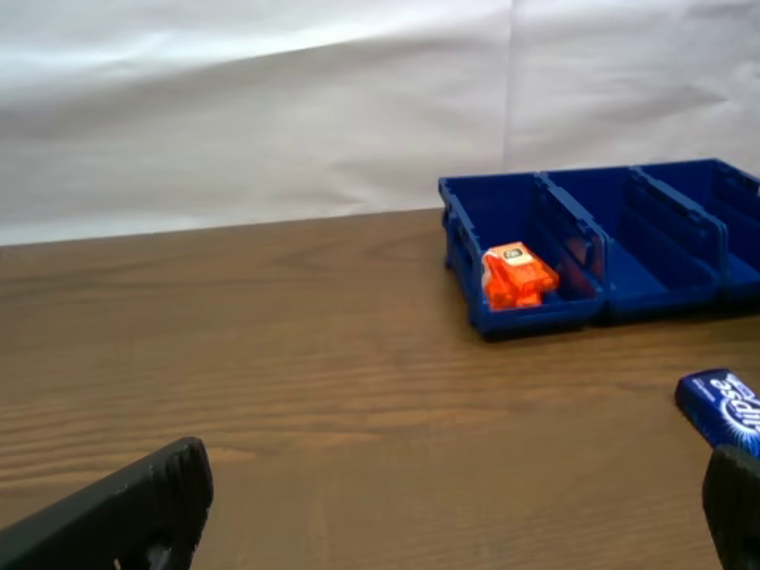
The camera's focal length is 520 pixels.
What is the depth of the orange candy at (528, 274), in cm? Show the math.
True span: about 5.9 cm
Opposite edges: (482, 277), (557, 273)
Span in the image = sqrt((557 - 482)^2 + (277 - 273)^2) = 75 px
Depth = focal length * true span / span in the image = 520 * 5.9 / 75 = 40.9 cm
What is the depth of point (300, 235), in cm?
56.7
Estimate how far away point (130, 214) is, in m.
0.560
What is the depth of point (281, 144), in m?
0.548
